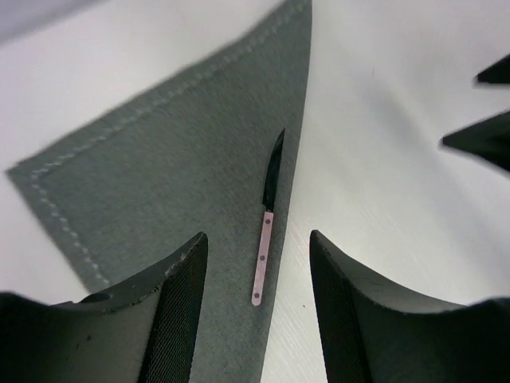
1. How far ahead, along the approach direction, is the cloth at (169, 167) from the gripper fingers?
0.202 m.
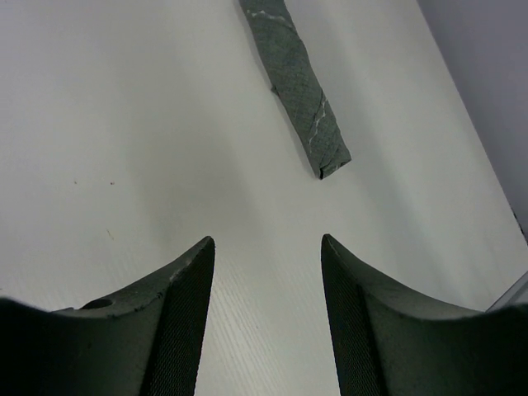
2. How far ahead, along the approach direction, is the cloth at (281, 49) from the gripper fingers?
0.283 m.
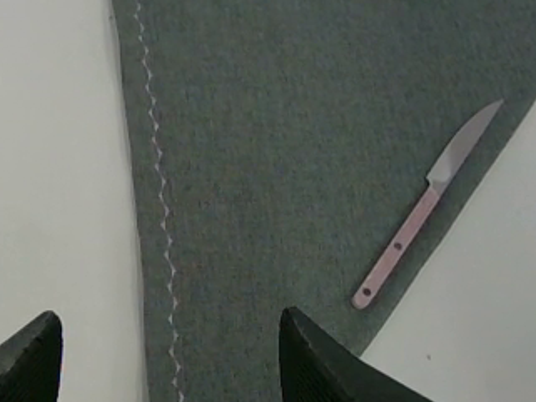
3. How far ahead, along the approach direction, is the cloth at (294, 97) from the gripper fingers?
0.340 m.
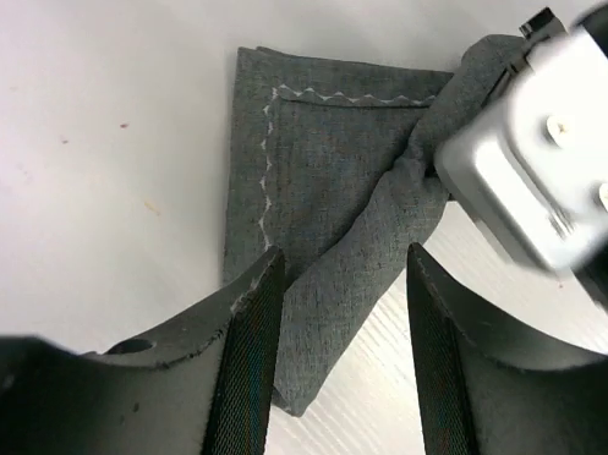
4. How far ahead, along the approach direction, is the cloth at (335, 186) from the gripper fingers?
0.105 m.
